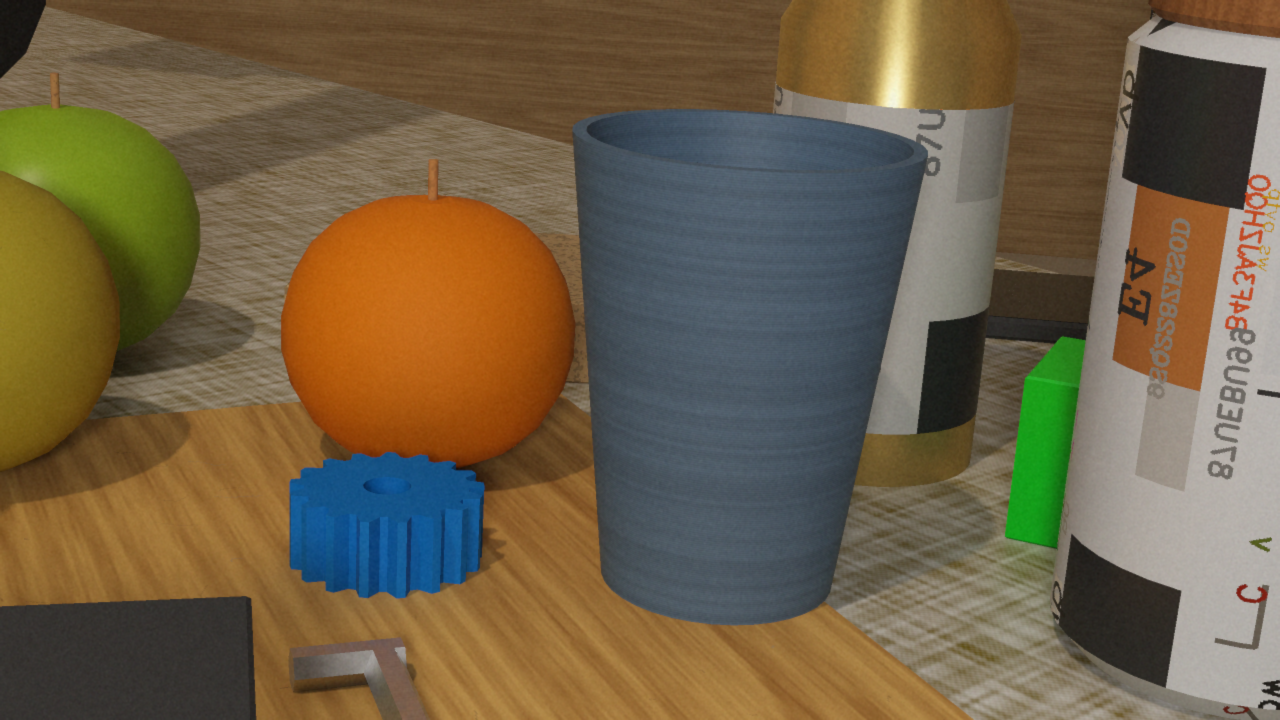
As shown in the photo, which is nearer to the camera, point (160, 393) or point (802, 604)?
point (802, 604)

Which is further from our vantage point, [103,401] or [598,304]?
[103,401]

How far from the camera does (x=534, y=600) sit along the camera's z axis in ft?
1.245

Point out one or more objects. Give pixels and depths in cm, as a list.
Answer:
- cup [734,346]: 34.7 cm

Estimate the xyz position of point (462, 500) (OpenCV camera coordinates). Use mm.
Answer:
(-40, 31, 386)

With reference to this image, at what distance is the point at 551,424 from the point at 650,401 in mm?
136

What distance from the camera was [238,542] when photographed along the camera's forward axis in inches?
15.75

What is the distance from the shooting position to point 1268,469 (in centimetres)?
33.0

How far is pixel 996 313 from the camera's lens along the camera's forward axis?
61.7 centimetres

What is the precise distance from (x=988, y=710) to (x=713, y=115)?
0.484ft

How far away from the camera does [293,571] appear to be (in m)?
0.387

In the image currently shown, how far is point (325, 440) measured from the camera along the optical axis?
46.8 centimetres

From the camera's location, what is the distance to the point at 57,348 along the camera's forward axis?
404mm

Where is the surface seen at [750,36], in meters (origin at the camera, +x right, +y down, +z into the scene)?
(0.225, -0.658, 3.530)

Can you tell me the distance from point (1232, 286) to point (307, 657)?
189mm

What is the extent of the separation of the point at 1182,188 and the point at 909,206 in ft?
0.180

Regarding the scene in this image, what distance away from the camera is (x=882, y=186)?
34.4 cm

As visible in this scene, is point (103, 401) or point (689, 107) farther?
point (689, 107)
